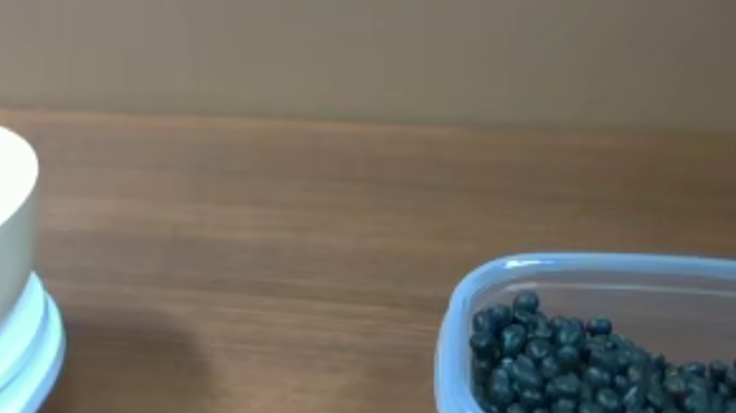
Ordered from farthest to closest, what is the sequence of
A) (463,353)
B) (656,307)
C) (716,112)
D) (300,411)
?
(716,112) > (300,411) > (656,307) > (463,353)

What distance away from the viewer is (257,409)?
36.7cm

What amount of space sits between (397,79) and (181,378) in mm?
314

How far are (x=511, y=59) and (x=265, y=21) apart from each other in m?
0.186

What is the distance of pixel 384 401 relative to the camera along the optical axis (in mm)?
371

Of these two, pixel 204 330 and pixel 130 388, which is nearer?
pixel 130 388

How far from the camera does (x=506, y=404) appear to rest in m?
0.280

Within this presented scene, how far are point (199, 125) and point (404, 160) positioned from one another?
0.168 m

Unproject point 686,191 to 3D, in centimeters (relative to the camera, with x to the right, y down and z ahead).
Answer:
(20.5, -1.0, 52.9)

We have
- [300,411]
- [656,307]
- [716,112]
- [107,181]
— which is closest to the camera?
[656,307]

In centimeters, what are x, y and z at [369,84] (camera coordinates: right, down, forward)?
(0.1, -9.4, 62.6)

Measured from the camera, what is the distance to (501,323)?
0.308 metres

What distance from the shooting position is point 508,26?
1.930 ft

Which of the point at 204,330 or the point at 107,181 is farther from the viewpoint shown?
the point at 107,181

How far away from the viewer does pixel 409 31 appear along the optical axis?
60.0 centimetres

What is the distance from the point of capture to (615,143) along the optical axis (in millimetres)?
590

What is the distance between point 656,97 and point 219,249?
0.338m

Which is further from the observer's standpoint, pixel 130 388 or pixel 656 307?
pixel 130 388

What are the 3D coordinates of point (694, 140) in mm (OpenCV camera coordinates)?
(236, -48, 592)

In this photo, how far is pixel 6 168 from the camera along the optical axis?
368 millimetres

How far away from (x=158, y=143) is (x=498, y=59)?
0.846ft

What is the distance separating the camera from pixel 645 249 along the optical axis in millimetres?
471

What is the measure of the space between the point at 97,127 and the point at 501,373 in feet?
1.461
